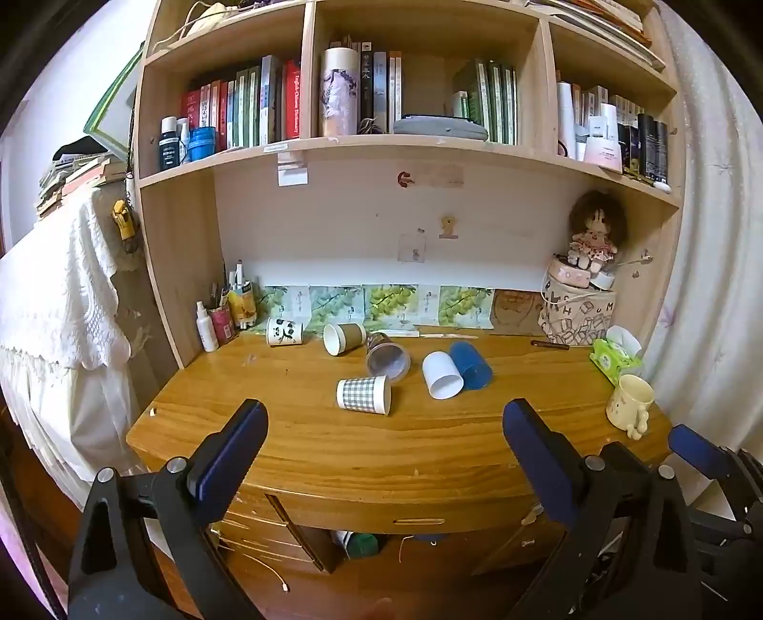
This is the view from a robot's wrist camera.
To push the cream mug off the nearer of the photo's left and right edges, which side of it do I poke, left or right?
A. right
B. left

B

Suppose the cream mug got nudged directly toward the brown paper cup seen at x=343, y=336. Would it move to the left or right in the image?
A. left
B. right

A

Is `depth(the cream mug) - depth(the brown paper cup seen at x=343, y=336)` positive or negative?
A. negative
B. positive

A

